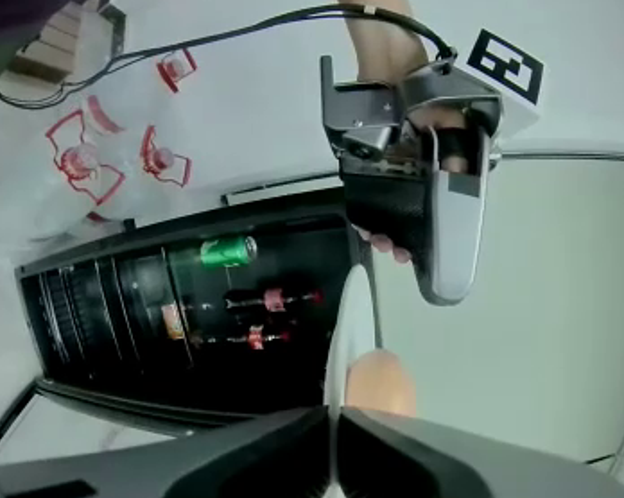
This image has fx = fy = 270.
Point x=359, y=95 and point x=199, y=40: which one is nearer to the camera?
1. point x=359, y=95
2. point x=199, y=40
1
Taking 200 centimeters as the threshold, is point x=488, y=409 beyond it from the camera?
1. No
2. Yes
1
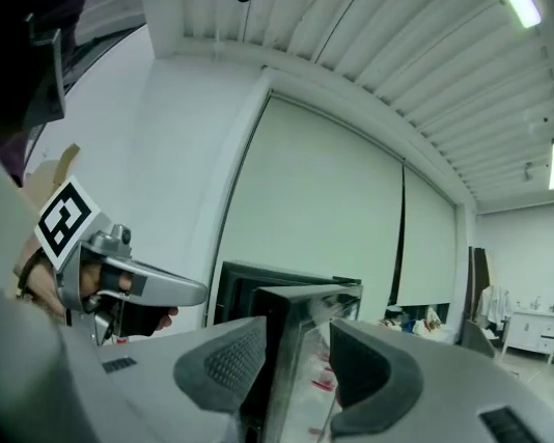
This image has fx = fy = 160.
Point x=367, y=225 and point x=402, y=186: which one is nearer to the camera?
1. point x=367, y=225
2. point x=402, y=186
1
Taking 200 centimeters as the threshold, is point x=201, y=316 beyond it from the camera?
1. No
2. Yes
1
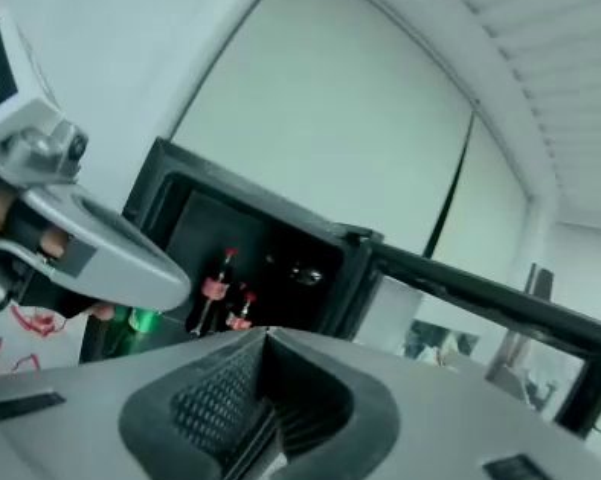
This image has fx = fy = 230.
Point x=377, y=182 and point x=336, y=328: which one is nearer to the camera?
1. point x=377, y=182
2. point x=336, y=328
2
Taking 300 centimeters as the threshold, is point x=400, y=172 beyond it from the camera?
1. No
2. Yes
1
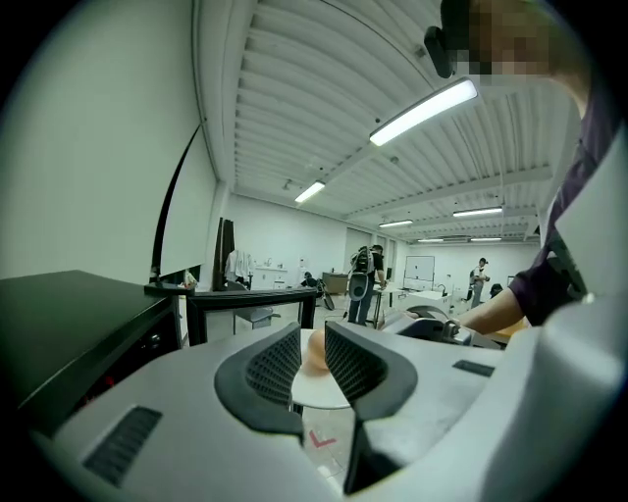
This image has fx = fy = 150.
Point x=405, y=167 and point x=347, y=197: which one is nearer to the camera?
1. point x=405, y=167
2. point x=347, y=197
1
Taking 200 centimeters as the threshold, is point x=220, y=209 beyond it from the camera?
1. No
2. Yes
2
